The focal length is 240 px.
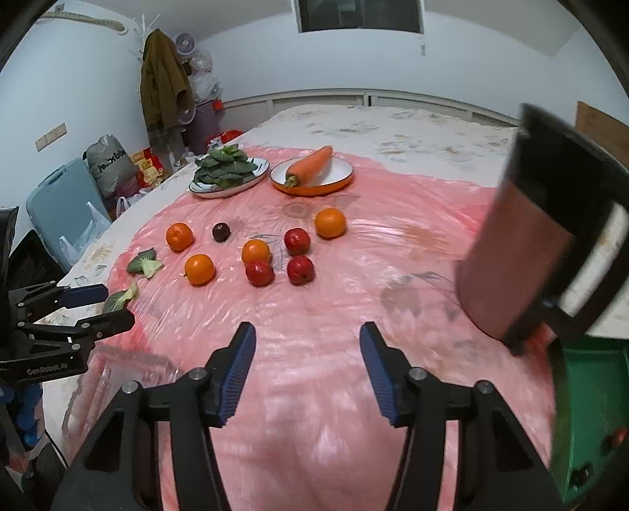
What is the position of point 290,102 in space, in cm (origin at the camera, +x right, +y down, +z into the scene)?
(-14.0, -134.9, 168.8)

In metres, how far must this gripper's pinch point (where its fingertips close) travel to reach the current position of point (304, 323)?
0.111

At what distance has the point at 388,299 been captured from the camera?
0.251 metres

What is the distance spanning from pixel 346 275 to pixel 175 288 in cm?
22.4

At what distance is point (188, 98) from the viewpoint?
130.5 centimetres

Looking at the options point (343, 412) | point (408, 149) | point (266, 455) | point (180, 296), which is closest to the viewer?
point (266, 455)

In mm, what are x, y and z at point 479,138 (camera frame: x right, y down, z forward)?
(722, -528, 725)

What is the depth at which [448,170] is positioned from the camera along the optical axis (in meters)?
0.480

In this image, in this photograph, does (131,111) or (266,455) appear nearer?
(266,455)

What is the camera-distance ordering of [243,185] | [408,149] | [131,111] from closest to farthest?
[243,185], [408,149], [131,111]

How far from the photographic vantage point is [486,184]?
43.2 cm

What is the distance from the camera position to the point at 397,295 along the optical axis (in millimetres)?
252

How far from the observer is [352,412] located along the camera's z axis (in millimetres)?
167

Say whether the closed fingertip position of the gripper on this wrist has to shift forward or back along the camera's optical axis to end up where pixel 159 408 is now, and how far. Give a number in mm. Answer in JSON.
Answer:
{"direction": "back", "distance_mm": 71}

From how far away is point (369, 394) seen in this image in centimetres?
17.7

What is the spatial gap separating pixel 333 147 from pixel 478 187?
15.59 inches

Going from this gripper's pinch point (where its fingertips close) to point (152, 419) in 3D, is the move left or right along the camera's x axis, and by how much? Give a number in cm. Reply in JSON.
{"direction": "left", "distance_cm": 5.5}

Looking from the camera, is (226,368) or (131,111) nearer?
(226,368)

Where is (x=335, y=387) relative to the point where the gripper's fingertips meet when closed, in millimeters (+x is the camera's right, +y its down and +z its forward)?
(22, 68, 56)

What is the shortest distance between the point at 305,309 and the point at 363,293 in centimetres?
6.6

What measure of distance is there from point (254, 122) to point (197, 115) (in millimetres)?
530

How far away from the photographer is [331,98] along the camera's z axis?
1584 mm

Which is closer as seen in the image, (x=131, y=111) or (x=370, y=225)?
(x=370, y=225)

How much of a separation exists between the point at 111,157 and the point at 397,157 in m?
1.543

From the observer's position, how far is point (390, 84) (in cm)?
135.8

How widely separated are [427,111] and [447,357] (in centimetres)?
129.8

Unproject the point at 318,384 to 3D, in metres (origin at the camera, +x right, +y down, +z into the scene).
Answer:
(0.009, 0.103, 0.189)
